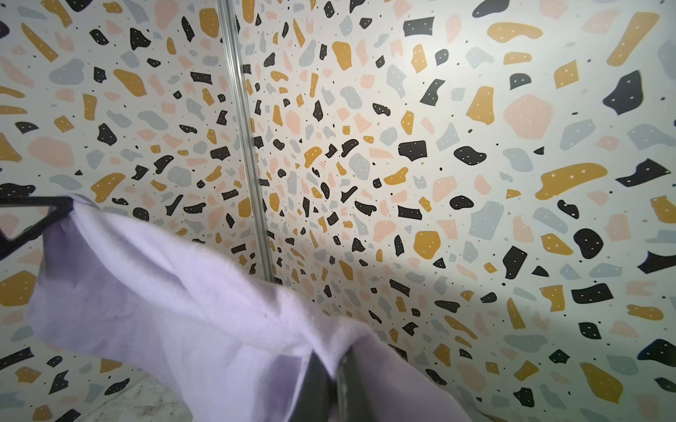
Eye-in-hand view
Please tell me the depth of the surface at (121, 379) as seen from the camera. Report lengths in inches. Looks like 24.3in.
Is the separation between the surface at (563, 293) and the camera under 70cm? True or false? True.
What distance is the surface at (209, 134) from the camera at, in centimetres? I'd estimate 68.8cm.
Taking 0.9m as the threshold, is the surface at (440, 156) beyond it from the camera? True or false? False.
